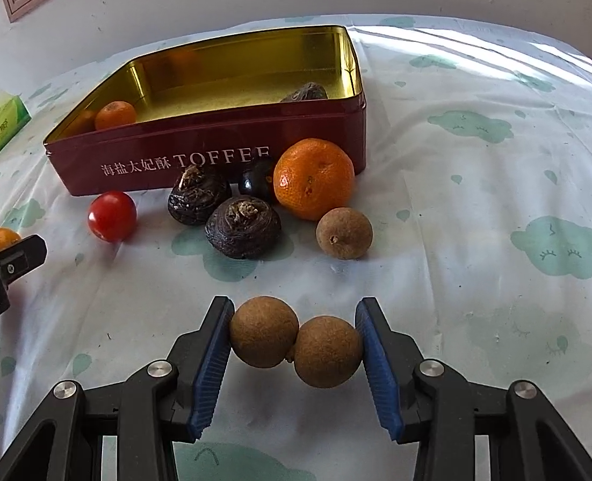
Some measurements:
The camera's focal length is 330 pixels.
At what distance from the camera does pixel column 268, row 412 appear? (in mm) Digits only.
113

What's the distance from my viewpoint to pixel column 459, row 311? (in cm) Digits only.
12.8

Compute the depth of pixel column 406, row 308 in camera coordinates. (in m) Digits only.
0.133

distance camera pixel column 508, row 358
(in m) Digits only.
0.110

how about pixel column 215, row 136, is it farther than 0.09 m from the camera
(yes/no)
yes

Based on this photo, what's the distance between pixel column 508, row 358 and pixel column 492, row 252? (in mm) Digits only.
56

